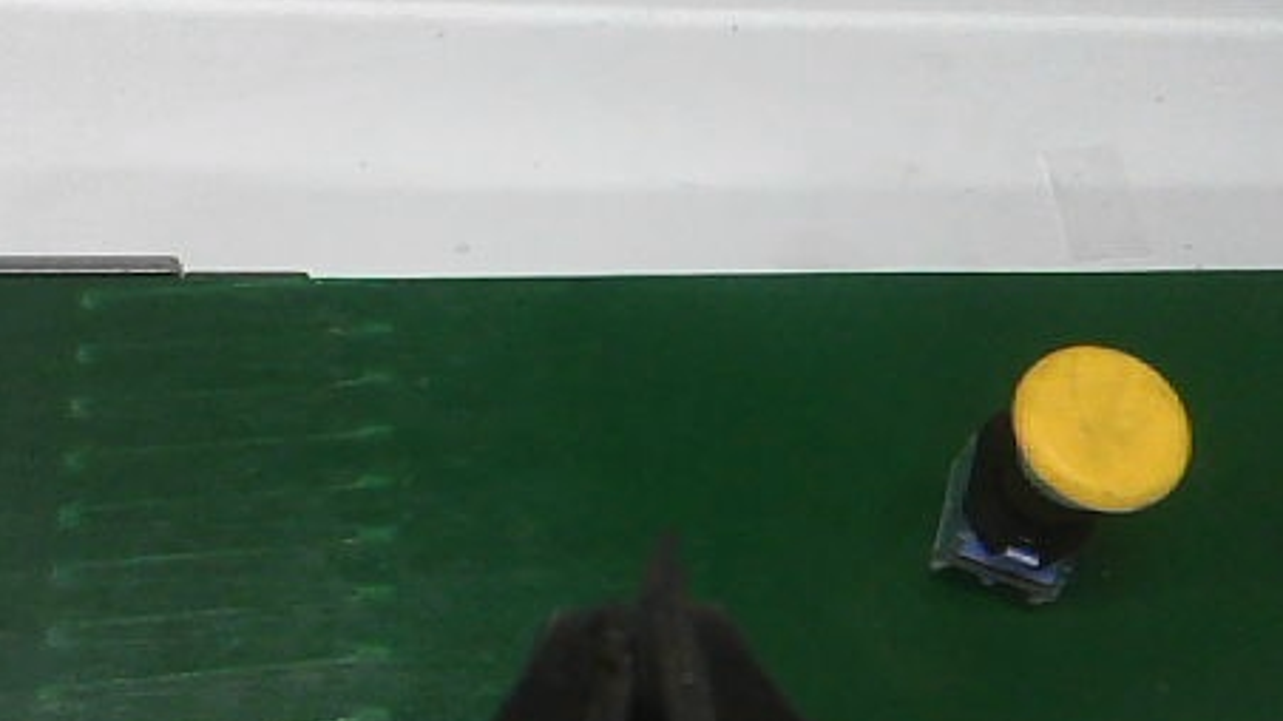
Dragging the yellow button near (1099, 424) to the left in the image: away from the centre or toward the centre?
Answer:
toward the centre
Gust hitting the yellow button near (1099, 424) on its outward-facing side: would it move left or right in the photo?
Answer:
left
